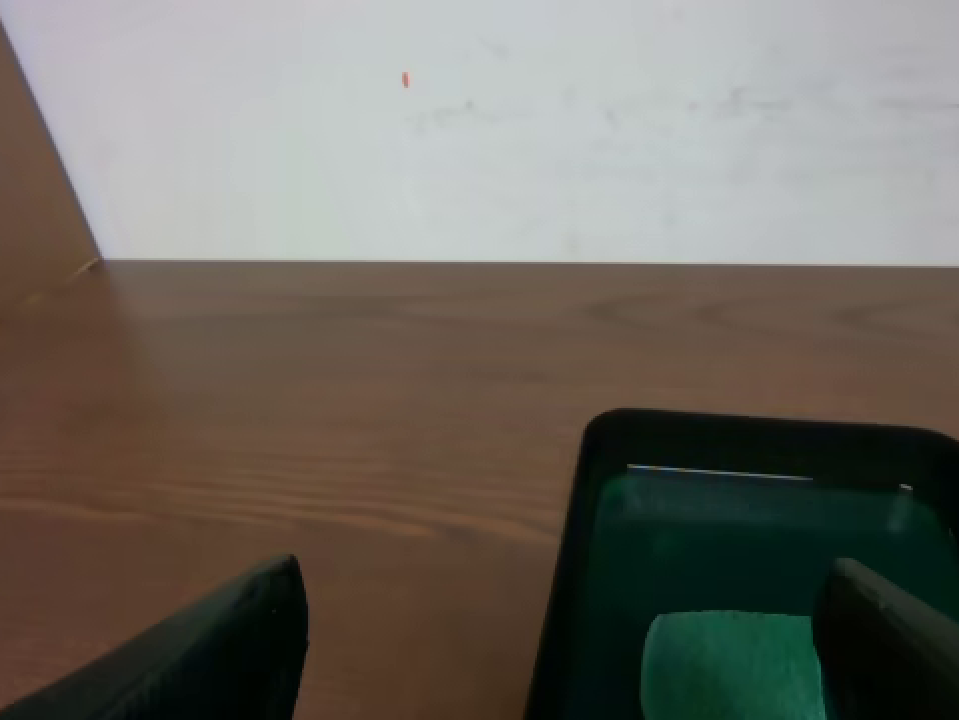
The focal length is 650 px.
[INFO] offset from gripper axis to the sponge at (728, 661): right by 2.3 inches / down by 4.7 inches
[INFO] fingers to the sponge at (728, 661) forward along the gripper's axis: 3.3 inches
